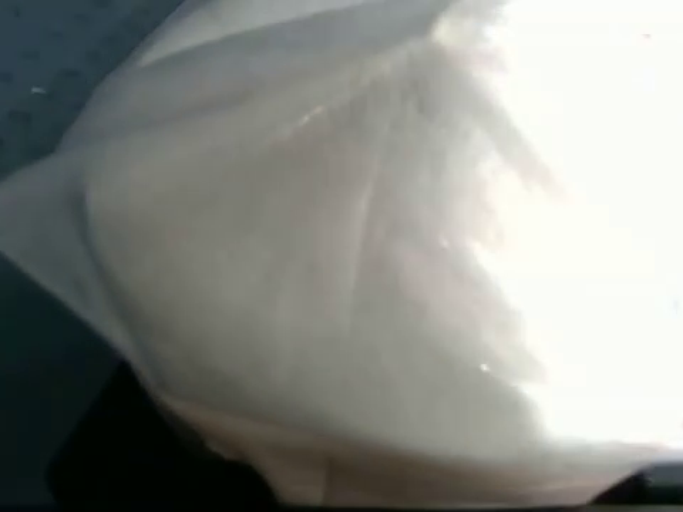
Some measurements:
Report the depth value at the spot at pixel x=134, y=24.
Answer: About 35.6 cm
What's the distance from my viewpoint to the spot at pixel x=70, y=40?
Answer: About 30.6 cm
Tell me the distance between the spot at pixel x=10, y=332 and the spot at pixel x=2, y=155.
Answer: About 10.7 cm
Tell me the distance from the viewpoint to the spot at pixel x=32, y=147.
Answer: About 28.1 cm
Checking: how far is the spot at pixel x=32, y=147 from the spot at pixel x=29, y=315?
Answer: About 10.9 cm
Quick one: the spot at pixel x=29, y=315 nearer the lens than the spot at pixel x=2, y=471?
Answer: No
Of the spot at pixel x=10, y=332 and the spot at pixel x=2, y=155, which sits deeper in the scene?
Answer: The spot at pixel x=2, y=155
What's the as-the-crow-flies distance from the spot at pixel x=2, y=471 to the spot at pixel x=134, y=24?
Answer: About 31.2 cm
